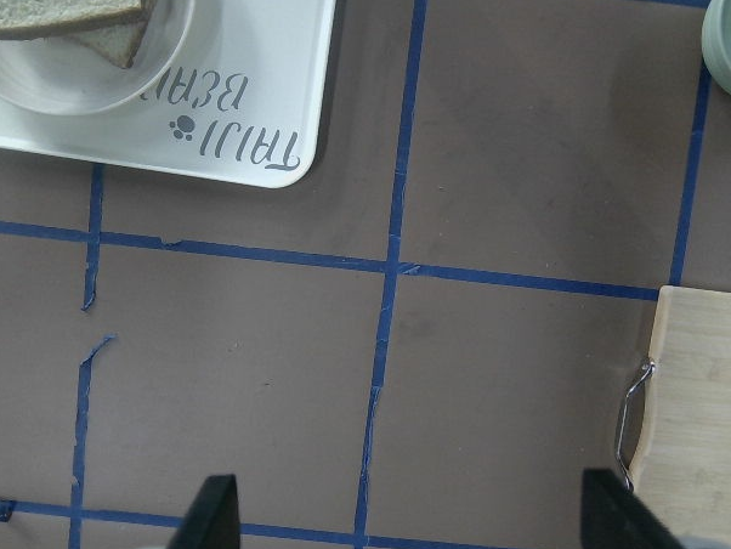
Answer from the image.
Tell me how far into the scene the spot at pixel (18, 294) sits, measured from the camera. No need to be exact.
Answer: 18 inches
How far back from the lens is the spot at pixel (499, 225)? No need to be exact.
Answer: 18 inches
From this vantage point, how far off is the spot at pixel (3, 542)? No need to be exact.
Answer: 19 inches
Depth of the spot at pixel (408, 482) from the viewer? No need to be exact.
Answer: 19 inches
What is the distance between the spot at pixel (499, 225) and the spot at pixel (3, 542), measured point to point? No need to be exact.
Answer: 20 inches
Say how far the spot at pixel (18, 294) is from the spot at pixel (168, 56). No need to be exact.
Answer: 9 inches
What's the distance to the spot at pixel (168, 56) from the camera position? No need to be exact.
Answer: 18 inches
